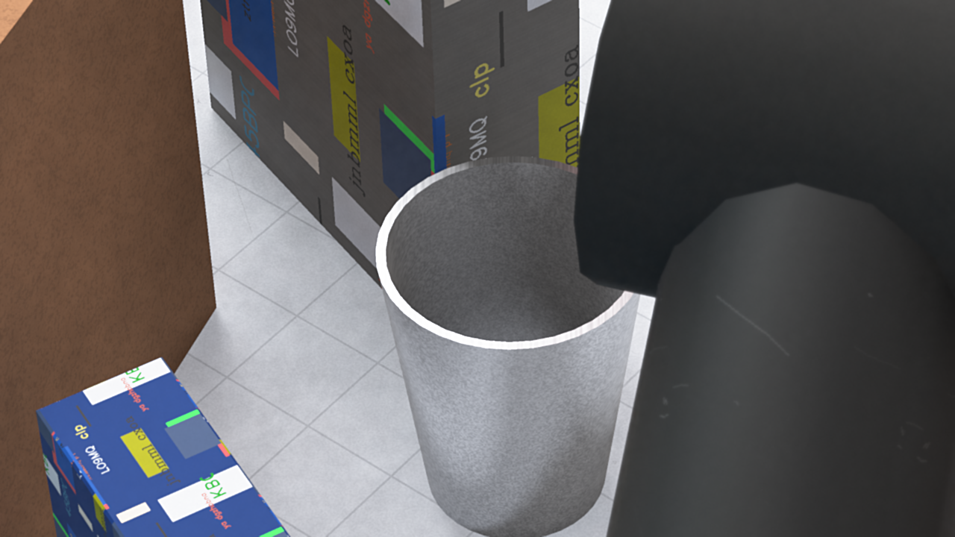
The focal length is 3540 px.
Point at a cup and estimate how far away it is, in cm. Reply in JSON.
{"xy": [501, 400], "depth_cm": 112.9}
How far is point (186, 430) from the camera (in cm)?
100.8
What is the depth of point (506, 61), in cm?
117.2
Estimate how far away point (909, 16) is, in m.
0.617
